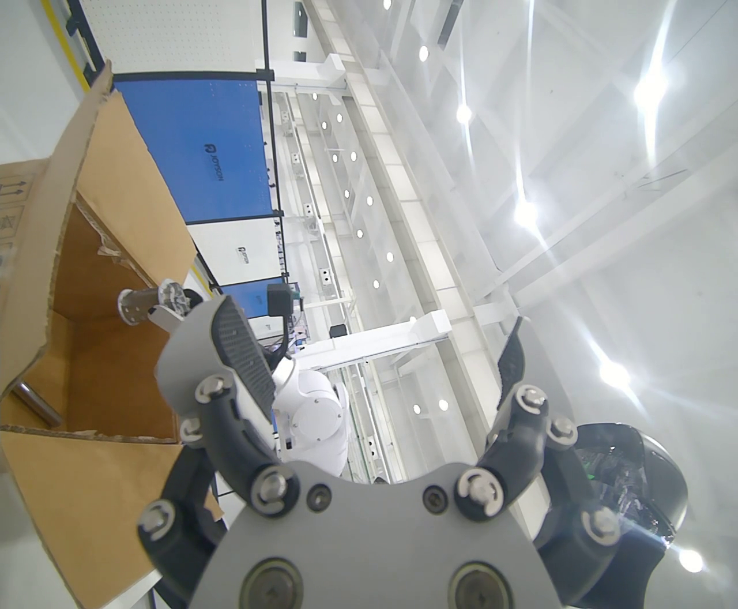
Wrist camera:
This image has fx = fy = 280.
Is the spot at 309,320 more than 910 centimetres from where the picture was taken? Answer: no
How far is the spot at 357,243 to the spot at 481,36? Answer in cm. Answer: about 475.0 centimetres
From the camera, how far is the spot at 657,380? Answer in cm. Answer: about 302.6 centimetres
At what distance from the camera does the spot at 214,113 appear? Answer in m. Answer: about 1.984 metres
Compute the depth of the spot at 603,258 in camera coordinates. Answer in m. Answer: about 3.373 metres
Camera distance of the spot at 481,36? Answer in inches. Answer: about 150.8 inches
